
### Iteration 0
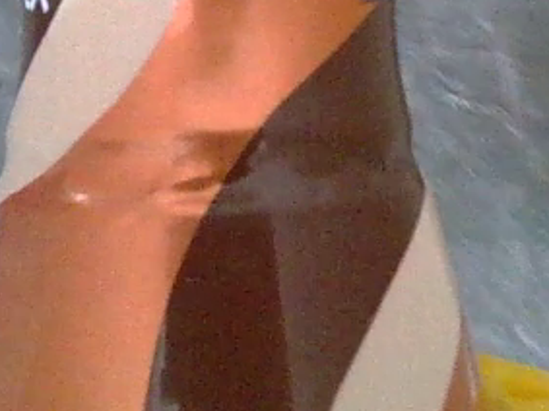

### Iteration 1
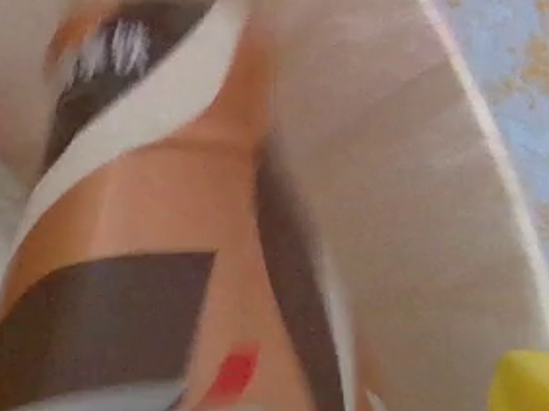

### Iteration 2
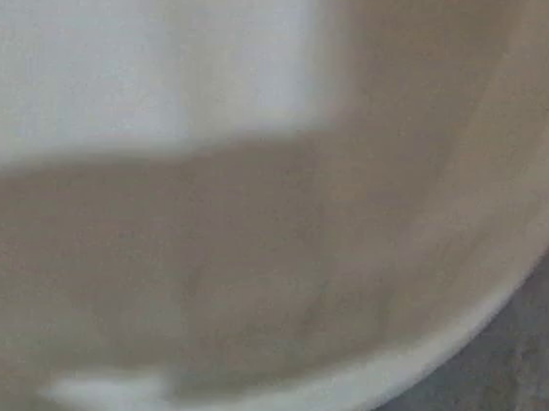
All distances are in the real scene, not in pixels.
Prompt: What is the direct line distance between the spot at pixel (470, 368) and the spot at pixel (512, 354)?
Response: About 0.9 cm.

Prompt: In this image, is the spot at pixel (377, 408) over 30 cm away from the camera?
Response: no

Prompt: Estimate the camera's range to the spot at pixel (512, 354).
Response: That's 16.0 cm.

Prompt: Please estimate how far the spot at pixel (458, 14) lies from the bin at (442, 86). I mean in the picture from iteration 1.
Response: I get 30.9 cm.

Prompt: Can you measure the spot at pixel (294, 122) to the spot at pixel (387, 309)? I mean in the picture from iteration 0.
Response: That's roughly 1.8 cm.

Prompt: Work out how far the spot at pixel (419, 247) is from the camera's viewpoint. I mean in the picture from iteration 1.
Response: Roughly 13.7 cm from the viewpoint.

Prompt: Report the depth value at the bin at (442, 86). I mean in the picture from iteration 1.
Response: Around 12.4 cm.

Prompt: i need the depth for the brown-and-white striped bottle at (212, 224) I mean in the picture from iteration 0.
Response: Its depth is about 6.3 cm.

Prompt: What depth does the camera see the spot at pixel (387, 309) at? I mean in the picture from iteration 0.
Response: The camera is 6.7 cm from the spot at pixel (387, 309).

